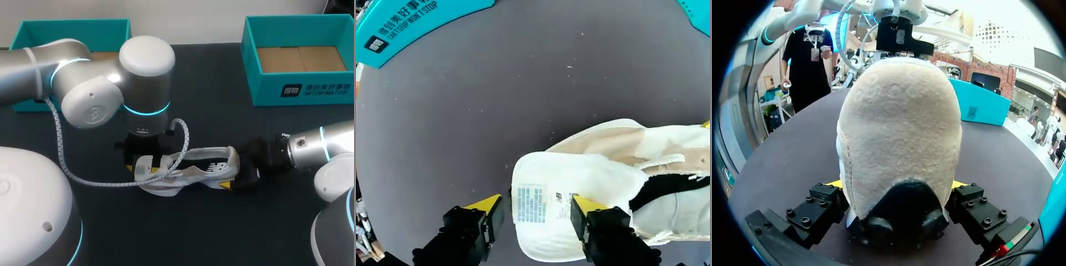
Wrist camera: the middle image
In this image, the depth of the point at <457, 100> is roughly 7 in.
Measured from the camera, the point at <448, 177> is 7 in away.
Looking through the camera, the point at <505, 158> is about 7 in away.
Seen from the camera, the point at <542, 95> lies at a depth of 7 in.
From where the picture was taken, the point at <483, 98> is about 7 in away.
